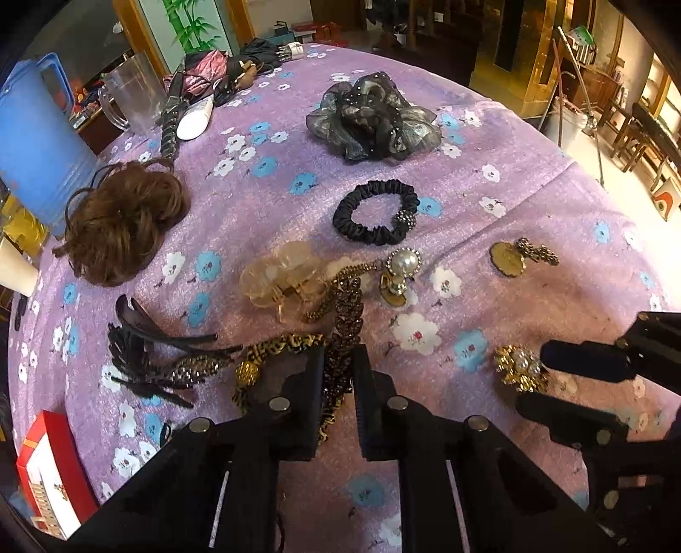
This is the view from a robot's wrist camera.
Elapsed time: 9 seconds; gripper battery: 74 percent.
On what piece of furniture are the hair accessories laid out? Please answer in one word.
Table
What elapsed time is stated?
The stated elapsed time is 9 seconds.
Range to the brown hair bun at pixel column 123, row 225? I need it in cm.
13.7
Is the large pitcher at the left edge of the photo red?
No, the large pitcher at the left edge is blue.
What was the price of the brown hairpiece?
The price of the brown hairpiece cannot be determined from the photo.
